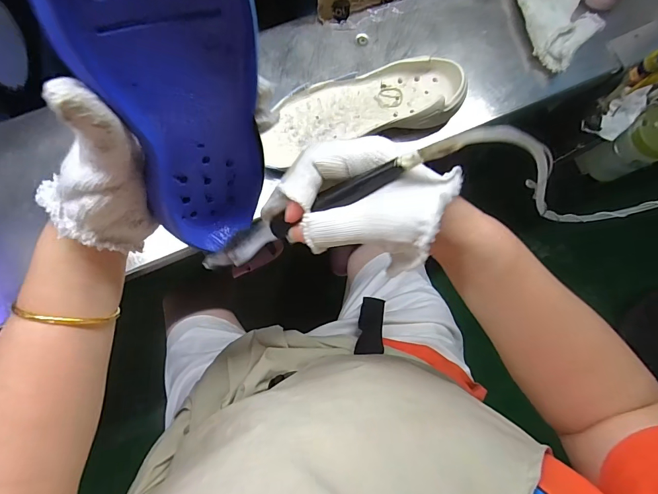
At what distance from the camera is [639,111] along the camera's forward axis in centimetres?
59.2

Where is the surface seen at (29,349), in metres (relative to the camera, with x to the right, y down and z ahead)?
(-0.187, 0.064, 0.240)

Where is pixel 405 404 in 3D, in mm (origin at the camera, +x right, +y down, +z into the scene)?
(48, 98, 240)

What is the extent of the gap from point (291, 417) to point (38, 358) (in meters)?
0.163

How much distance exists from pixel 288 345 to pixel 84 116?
1.031 feet

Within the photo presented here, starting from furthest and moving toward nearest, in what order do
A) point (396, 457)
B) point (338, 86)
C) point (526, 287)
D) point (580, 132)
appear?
point (580, 132) → point (338, 86) → point (526, 287) → point (396, 457)

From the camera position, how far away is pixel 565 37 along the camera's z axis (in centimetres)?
53.3

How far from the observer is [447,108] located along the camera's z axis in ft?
1.549

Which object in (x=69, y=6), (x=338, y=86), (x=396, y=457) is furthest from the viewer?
(x=338, y=86)

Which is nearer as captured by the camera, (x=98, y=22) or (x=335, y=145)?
(x=98, y=22)

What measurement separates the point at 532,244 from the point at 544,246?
0.075m

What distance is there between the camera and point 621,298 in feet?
4.807

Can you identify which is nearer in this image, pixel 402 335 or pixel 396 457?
pixel 396 457

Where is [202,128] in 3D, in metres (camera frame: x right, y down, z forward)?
(-0.077, -0.071, 0.231)

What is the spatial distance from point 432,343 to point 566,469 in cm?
26.6

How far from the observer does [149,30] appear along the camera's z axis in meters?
0.184

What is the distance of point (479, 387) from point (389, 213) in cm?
36.7

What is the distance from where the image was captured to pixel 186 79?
0.687 feet

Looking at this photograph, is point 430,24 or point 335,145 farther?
point 430,24

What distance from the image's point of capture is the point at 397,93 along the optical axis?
1.631 feet

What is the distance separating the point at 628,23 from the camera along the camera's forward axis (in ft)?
1.830

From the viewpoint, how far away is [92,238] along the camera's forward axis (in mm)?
236

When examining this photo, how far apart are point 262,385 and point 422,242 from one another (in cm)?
25.5
